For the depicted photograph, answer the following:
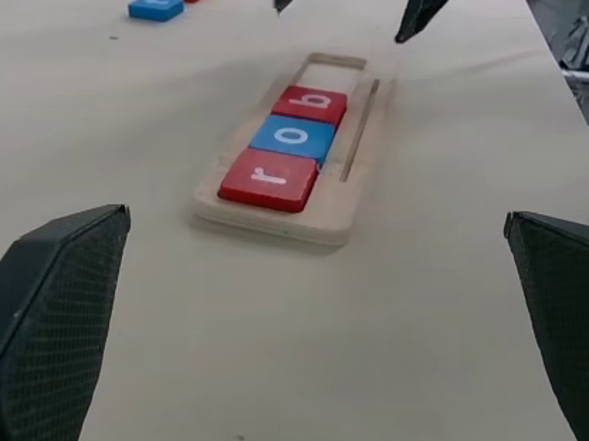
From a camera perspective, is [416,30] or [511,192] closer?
[511,192]

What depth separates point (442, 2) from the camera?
31.3 cm

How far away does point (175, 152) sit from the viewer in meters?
0.265

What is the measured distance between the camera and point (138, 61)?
34.7cm

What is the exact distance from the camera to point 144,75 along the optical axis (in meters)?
0.330

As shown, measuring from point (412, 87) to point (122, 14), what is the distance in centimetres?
23.4

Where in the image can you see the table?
[37,91]

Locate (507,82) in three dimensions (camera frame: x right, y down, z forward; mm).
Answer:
(132, -85, 345)

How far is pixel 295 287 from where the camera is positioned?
199 millimetres

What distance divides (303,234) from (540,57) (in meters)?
0.263

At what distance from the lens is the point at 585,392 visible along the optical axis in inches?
3.14

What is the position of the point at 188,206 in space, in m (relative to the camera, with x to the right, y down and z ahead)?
(-0.044, -0.006, 0.232)

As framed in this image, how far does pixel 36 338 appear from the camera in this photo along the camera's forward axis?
2.57 inches

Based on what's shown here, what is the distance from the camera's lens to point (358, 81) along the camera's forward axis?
0.318 meters

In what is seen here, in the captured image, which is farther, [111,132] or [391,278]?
[111,132]

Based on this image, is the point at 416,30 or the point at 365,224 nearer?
the point at 365,224

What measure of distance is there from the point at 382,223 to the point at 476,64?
0.190 meters

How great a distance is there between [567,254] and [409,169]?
18.3 cm
